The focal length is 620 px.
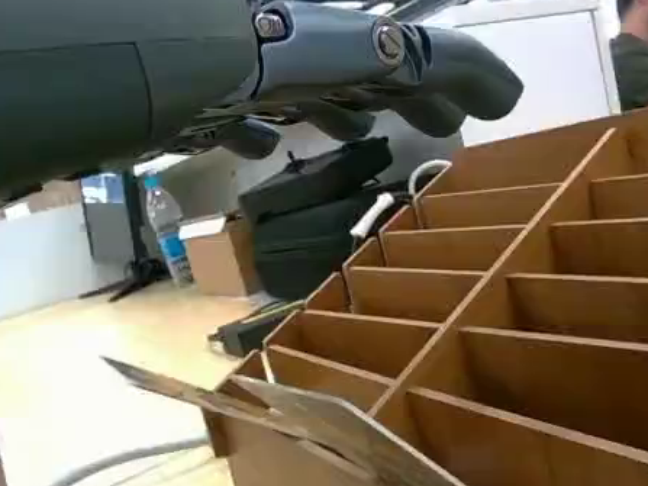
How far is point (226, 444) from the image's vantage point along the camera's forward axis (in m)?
0.245

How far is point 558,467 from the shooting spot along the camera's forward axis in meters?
0.119

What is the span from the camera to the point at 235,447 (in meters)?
0.235

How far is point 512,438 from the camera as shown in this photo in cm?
13.0

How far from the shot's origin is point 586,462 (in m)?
0.112

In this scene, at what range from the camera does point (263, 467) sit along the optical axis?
0.699 feet

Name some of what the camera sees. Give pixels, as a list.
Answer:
- card (337,430)

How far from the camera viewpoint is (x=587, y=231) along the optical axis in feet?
0.593

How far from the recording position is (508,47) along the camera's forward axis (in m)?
0.513
